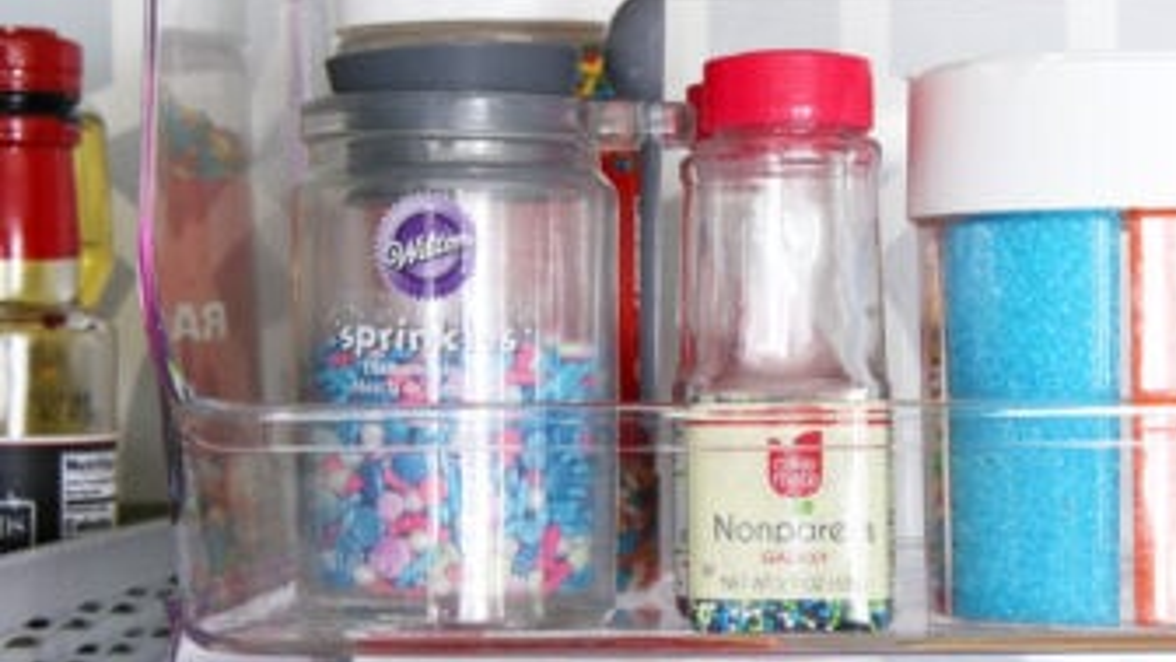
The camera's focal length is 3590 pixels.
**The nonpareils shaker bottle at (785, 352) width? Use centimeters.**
3.5

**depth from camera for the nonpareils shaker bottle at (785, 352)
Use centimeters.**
64.6

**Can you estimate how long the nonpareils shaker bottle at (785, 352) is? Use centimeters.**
10.1

